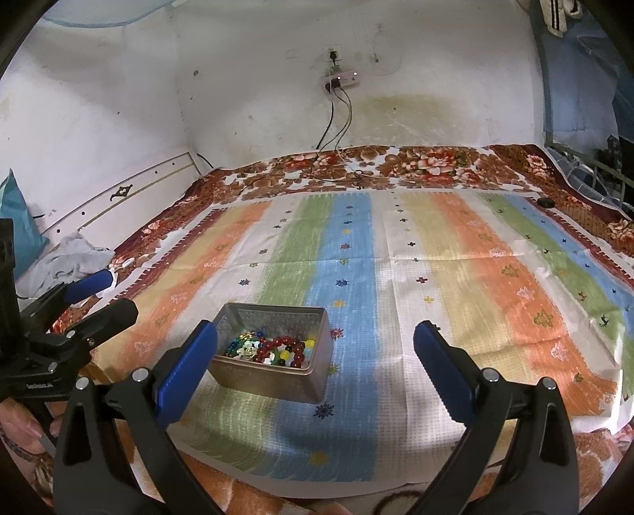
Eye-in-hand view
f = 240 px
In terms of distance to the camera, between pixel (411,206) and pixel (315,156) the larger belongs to pixel (315,156).
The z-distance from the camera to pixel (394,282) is 402 millimeters.
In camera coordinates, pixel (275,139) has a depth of 1214 millimeters.
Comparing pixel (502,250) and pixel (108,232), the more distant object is pixel (108,232).
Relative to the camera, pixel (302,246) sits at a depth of 555 millimeters.
